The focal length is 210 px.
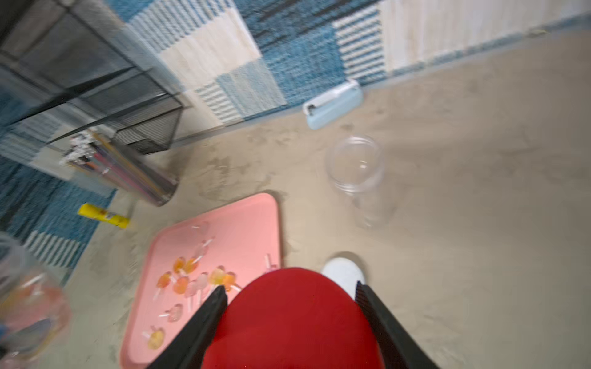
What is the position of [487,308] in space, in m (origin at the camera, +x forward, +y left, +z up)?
(0.194, -0.184, -0.110)

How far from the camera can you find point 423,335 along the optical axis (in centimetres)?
20.5

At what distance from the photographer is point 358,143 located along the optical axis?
0.202 meters

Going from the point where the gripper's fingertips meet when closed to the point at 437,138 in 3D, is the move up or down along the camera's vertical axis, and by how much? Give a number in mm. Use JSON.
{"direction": "up", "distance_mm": 107}

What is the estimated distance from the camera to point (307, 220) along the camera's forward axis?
1.045 ft

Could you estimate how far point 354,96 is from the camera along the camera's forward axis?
36.5cm

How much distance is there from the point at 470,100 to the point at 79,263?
92.9 cm

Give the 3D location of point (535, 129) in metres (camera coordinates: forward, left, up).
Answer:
(0.242, -0.285, 0.058)

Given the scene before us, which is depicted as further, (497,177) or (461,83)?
(461,83)

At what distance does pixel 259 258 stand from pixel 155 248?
0.877ft

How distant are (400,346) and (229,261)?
318mm

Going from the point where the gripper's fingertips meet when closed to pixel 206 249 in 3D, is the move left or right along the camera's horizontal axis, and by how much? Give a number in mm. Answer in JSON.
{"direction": "left", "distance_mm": 154}

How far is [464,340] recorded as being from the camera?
19.1 cm

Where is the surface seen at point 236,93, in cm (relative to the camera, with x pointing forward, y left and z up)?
(49.1, 13.2, 19.6)

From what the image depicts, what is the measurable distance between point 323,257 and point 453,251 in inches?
5.77

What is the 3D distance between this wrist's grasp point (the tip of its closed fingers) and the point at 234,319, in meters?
0.027

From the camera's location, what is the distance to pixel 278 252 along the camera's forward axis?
30.6 cm

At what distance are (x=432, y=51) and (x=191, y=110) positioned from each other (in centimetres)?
54.5

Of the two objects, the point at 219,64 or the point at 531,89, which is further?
the point at 219,64

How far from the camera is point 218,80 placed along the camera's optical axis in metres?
0.466

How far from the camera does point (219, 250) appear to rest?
36.0cm

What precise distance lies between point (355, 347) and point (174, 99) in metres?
0.565

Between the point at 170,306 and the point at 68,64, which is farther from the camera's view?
the point at 68,64

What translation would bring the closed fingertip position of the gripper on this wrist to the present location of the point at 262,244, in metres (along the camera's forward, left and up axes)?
(0.234, 0.047, -0.041)

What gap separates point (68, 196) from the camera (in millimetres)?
617

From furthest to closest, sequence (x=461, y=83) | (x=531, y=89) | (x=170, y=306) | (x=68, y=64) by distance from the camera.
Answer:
(x=68, y=64) > (x=170, y=306) > (x=461, y=83) > (x=531, y=89)

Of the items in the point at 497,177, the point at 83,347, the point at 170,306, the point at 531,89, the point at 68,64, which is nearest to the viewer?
the point at 497,177
